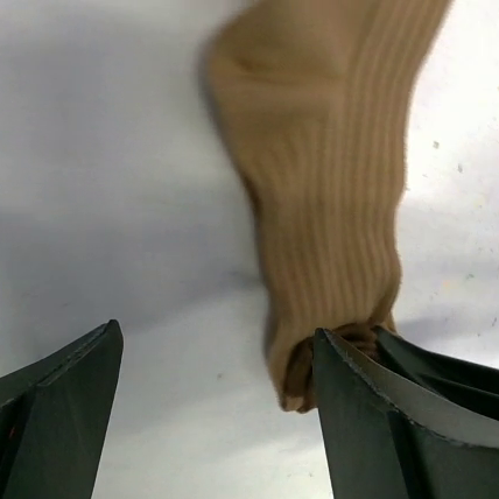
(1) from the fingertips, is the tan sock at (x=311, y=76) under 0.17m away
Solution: yep
